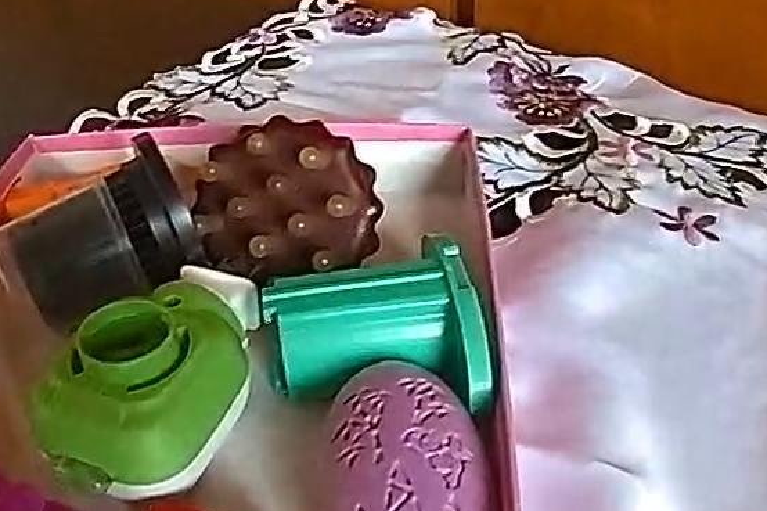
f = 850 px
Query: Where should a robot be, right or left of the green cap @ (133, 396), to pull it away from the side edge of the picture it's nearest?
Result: Right
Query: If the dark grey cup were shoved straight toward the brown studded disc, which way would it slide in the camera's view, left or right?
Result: Right
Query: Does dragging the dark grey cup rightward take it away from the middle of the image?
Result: No
